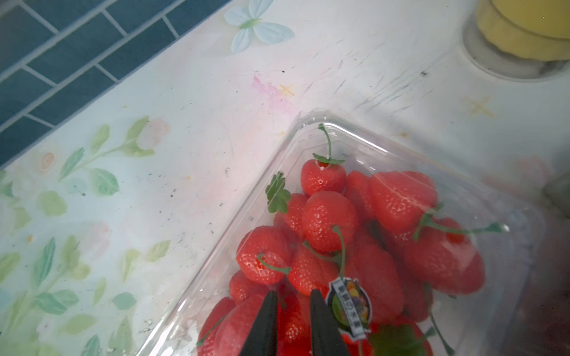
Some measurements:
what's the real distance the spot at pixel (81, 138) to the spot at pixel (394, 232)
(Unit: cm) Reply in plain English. The vector from the spot at pixel (81, 138) to the spot at pixel (394, 232) has a length of 39.3 cm.
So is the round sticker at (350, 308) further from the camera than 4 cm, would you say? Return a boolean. True
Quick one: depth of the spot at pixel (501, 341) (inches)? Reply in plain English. From the lens, the spot at pixel (501, 341) is about 5.8 in away.
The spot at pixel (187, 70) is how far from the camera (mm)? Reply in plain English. Along the camera's viewing axis, the spot at pixel (187, 70) is 282 mm out.
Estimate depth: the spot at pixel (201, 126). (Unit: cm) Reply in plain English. Along the camera's viewing axis, the spot at pixel (201, 126) is 25.0 cm out.
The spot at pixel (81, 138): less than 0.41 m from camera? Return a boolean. True
